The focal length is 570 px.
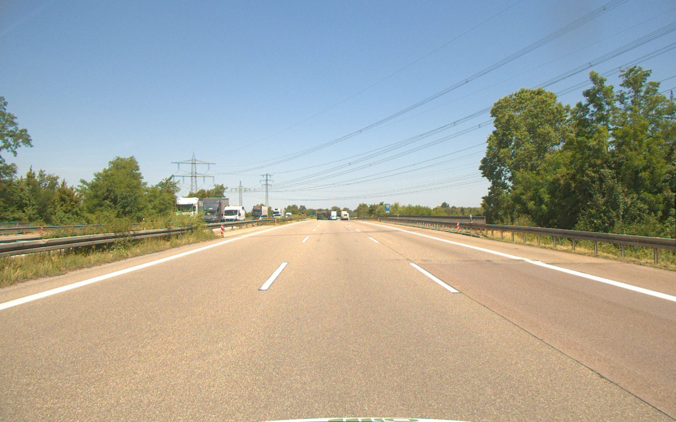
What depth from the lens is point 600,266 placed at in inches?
638

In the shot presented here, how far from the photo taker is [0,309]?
890 centimetres

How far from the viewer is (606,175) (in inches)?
1147

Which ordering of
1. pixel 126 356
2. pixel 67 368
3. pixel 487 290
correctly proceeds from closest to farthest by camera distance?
pixel 67 368 → pixel 126 356 → pixel 487 290

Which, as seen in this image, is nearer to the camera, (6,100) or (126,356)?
(126,356)

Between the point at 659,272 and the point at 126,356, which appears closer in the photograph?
the point at 126,356

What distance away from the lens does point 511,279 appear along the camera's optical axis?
13.1m

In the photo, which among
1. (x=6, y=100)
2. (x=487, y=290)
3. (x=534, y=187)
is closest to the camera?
(x=487, y=290)

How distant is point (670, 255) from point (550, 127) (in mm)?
37536

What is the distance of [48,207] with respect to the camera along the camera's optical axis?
194ft

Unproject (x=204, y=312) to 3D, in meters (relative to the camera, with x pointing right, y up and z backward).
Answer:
(-2.10, -1.52, -8.62)

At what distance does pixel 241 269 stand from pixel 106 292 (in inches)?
187

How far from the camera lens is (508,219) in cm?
3836

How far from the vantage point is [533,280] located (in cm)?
1301

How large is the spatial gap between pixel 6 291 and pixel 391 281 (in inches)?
306

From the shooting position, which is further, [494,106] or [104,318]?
[494,106]

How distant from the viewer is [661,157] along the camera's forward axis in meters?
29.1

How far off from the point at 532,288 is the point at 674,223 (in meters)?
22.5

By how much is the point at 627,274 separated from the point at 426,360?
10277mm

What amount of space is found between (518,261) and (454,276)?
460cm

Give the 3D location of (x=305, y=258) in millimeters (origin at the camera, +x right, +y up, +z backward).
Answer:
(-1250, -1610, -18902)

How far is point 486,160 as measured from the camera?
58.8 m

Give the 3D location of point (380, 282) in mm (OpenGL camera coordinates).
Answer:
(818, -1578, -12572)
